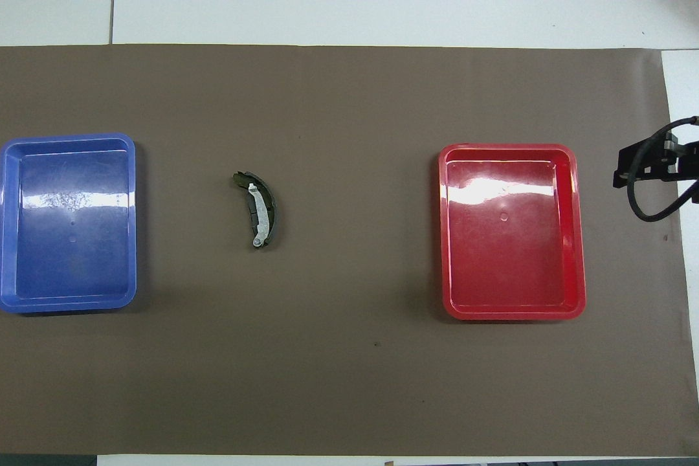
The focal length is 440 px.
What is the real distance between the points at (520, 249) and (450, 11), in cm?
50.6
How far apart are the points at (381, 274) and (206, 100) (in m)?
0.488
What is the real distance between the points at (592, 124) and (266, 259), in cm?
70.0
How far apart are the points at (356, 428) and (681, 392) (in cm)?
60.5
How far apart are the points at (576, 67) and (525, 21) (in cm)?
14.0
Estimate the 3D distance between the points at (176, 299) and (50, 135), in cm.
40.9
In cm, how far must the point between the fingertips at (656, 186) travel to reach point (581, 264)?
33.4
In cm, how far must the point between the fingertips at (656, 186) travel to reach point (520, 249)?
33.4
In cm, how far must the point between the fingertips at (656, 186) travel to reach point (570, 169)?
33.9
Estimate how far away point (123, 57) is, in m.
0.892
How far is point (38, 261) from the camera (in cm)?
84.8
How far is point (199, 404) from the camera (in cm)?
81.7
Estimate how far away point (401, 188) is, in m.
0.872
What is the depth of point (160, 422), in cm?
81.7
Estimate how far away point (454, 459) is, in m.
0.812
